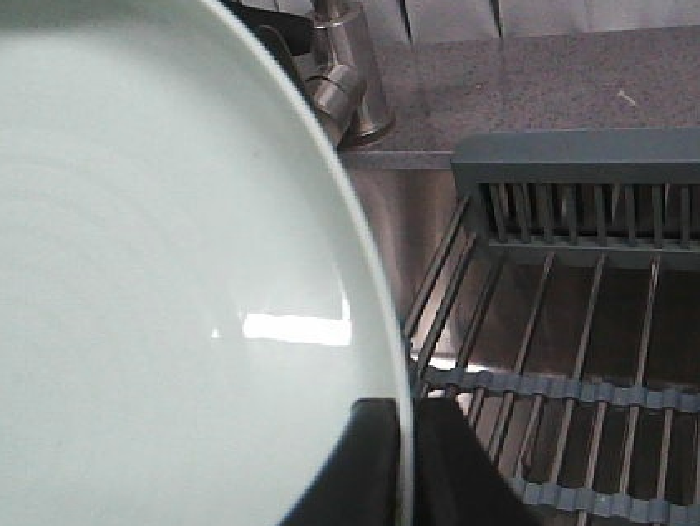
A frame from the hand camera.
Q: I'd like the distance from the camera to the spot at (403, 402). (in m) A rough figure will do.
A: 0.11
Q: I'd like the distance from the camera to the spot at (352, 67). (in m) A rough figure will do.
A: 0.57
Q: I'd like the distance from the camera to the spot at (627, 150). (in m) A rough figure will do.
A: 0.47
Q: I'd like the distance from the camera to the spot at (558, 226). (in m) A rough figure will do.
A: 0.51
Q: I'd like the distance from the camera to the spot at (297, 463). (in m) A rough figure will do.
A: 0.14
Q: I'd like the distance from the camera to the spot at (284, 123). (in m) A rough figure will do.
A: 0.14
